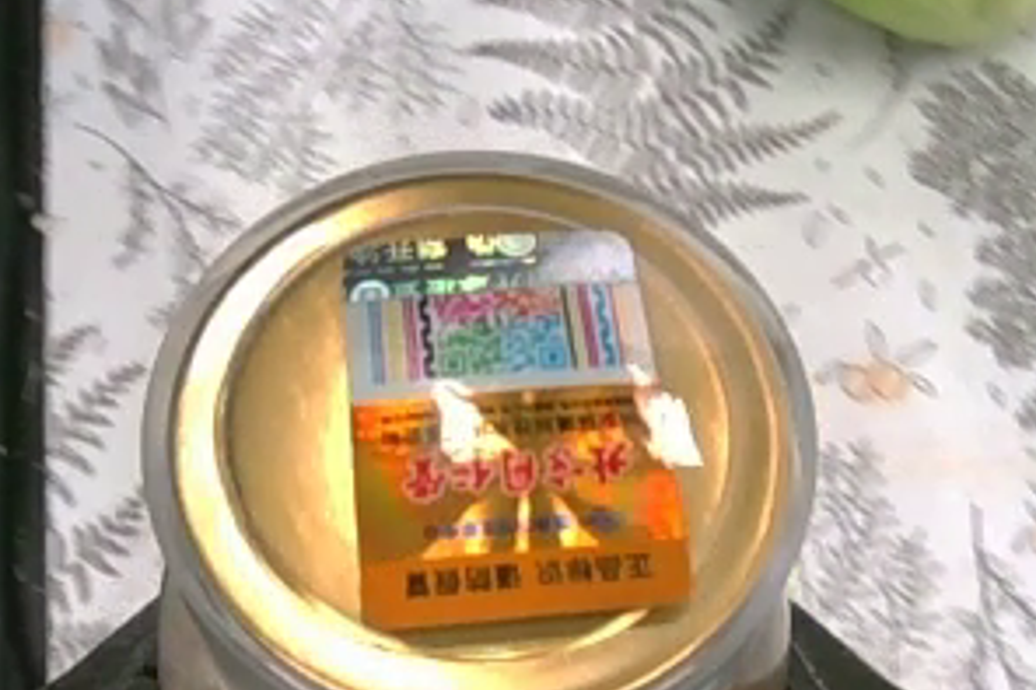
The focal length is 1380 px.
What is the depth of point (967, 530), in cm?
35.3
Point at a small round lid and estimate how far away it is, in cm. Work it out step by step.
Pixel: (250, 415)
Edge pixels: (145, 439), (813, 439)
Size in pixels = 813 - 145 = 668 px
Physical size ≈ 3.9 cm
Distance from the camera = focal length · physical size / size in pixels = 1380 · 3.9 / 668 = 8.1 cm
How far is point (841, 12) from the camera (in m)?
0.404
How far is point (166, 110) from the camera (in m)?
0.414
